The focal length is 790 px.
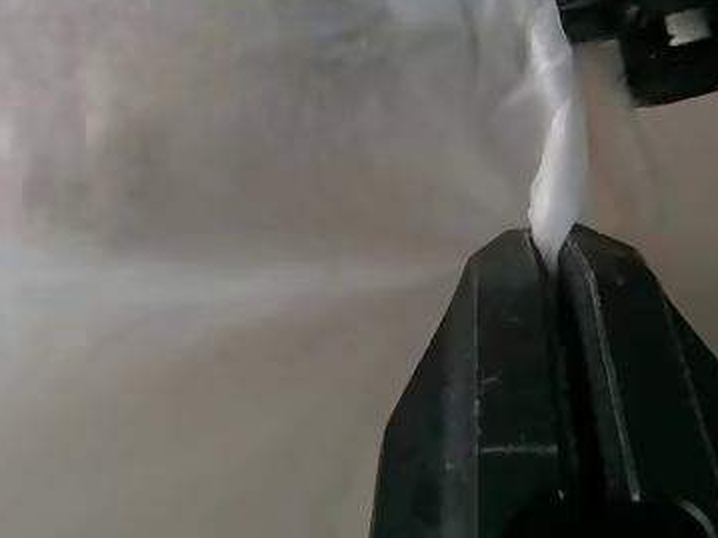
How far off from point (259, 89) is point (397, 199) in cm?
2.4

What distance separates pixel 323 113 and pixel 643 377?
0.062 metres

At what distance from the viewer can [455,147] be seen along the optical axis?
0.109 meters

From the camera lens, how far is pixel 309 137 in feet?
0.359

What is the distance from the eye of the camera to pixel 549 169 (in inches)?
3.73

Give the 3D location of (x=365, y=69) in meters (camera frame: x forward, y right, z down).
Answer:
(0.109, 0.001, -0.028)

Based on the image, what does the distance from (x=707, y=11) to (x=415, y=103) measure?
77mm

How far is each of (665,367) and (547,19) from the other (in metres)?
0.060

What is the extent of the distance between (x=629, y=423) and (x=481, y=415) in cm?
1.2

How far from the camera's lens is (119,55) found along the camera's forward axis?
10.4cm

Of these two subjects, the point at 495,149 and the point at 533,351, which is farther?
the point at 495,149

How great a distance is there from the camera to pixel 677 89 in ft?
0.513

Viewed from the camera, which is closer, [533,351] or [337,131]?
[533,351]

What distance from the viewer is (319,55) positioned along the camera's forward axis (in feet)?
0.355

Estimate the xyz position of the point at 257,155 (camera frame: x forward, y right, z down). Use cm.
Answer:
(10.9, -1.4, -1.6)

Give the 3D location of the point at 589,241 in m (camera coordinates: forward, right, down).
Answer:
(0.084, 0.025, -0.003)

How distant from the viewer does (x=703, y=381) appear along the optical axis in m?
0.064

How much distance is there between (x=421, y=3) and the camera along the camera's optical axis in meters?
0.111

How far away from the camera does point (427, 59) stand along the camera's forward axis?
0.359ft

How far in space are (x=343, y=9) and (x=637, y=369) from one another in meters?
0.069
